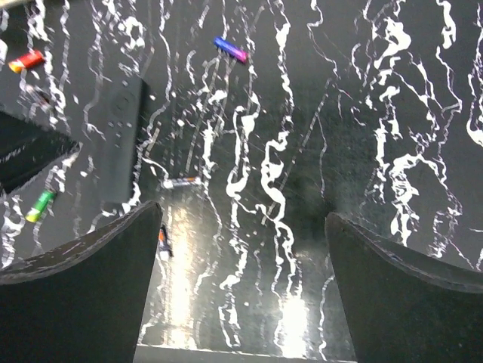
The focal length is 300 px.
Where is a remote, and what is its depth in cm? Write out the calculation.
Location: (116, 185)
Opposite edges: (114, 202), (126, 81)
Size in the image = sqrt((126 - 114)^2 + (202 - 81)^2) = 122 px
Actual size: about 14.7 cm
Distance = focal length * actual size / size in the image = 300 * 14.7 / 122 = 36.1 cm
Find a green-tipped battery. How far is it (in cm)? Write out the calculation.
Location: (47, 196)
Opposite edges: (29, 221), (51, 190)
Size in the image = sqrt((51 - 29)^2 + (221 - 190)^2) = 38 px
Actual size: about 4.5 cm
Distance = focal length * actual size / size in the image = 300 * 4.5 / 38 = 35.5 cm
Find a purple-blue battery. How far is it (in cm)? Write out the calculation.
Location: (225, 45)
Opposite edges: (214, 40), (247, 59)
Size in the image = sqrt((247 - 214)^2 + (59 - 40)^2) = 38 px
Actual size: about 4.5 cm
Distance = focal length * actual size / size in the image = 300 * 4.5 / 38 = 35.5 cm
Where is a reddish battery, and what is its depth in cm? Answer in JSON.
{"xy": [32, 58], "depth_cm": 37.4}
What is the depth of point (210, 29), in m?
0.352
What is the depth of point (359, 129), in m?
0.320
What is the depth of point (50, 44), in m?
0.381
